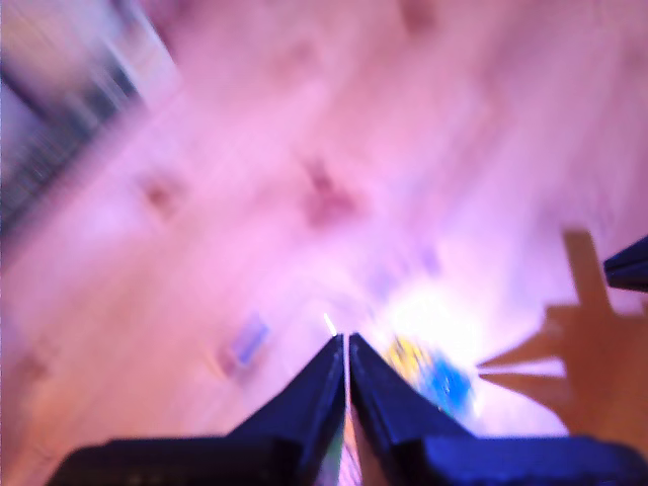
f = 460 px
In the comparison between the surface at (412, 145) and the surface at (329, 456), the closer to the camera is the surface at (329, 456).
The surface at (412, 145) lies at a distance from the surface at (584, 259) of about 139 mm.
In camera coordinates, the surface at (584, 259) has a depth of 301 mm.
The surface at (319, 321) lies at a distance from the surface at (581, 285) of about 171 mm.
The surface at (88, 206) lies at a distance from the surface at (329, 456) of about 298 mm.
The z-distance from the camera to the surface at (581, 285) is 296 mm.
